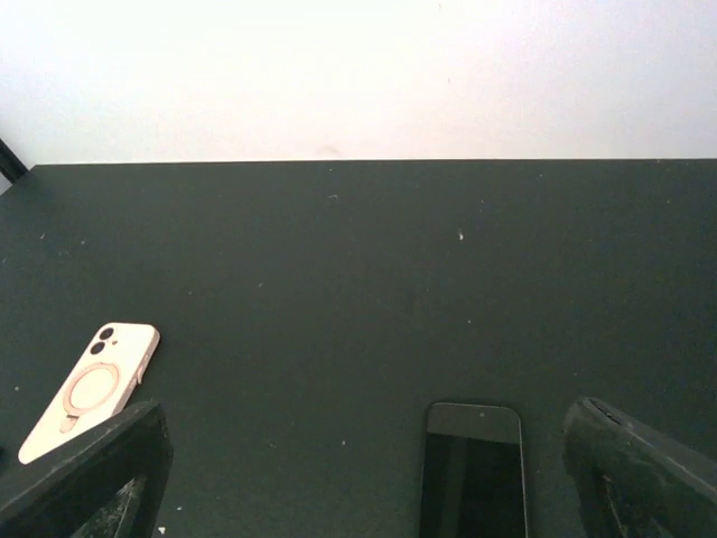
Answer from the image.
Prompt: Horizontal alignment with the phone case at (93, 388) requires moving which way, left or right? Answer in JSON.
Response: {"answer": "left"}

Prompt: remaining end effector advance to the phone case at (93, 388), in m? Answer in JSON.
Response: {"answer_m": 0.257}

